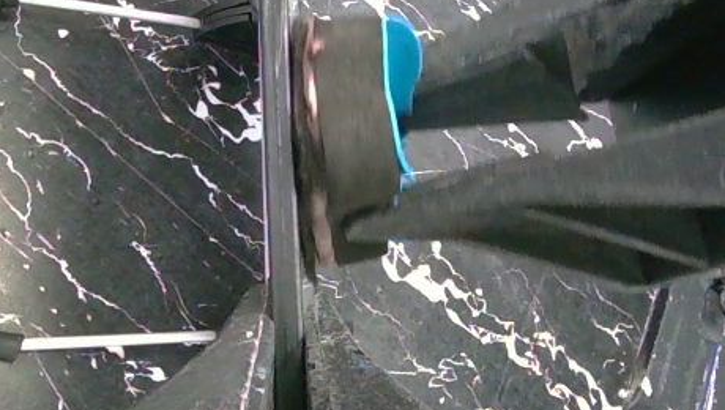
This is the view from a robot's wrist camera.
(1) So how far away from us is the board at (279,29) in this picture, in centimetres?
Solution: 13.0 cm
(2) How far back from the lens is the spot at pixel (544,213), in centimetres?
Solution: 14.6 cm
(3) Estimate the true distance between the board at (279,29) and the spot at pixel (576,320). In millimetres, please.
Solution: 388 mm
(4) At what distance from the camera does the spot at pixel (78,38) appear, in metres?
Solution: 0.309 m
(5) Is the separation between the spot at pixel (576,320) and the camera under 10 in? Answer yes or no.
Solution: No
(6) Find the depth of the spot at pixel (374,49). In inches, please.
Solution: 4.9 in
